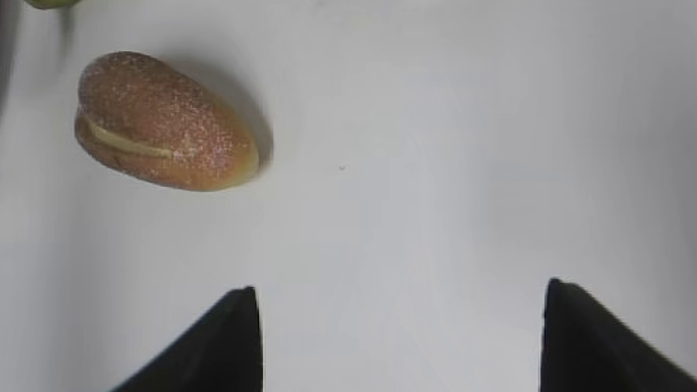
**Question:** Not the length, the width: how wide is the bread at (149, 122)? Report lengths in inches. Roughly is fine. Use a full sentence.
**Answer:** The real width of the bread at (149, 122) is roughly 2in.

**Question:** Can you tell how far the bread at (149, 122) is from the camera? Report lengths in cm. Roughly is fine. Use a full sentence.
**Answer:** The bread at (149, 122) is at a depth of 32cm.

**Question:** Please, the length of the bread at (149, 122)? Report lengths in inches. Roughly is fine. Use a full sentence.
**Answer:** In real life, the bread at (149, 122) is about 4in long.

